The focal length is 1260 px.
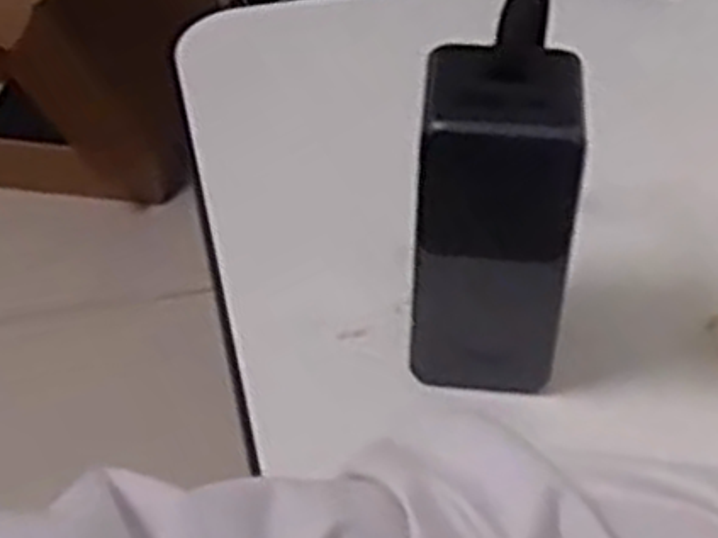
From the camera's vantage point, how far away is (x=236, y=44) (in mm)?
679

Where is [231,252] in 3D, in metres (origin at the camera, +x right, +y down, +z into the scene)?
(-0.075, -0.010, 0.738)

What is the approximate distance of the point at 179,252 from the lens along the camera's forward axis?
1.44 m

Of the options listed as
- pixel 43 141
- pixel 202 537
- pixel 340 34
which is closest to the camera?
pixel 202 537

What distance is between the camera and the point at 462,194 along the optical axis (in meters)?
0.42

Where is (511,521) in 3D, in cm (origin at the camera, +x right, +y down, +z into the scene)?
(3.6, 6.0, 30.4)

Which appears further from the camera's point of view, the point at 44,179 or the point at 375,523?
the point at 44,179

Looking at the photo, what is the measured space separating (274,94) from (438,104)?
1.022 feet

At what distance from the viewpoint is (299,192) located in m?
0.74

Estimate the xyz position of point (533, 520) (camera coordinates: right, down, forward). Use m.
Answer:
(0.041, 0.060, 0.306)

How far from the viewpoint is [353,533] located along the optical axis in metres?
0.30

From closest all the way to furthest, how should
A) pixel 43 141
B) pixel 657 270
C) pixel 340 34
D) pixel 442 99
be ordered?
pixel 442 99
pixel 657 270
pixel 340 34
pixel 43 141

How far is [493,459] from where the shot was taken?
0.33 m

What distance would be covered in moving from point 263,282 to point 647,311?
0.27 metres

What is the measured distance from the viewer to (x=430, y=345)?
47.7 centimetres

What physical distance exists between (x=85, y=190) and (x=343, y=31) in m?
0.94

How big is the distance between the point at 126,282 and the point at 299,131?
2.553ft

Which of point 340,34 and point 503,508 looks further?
point 340,34

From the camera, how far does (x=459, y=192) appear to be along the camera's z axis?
421mm

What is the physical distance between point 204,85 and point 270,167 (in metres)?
0.07

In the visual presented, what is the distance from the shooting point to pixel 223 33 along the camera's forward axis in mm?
669

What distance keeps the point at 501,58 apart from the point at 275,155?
1.057ft

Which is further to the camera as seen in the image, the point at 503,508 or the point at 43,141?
the point at 43,141
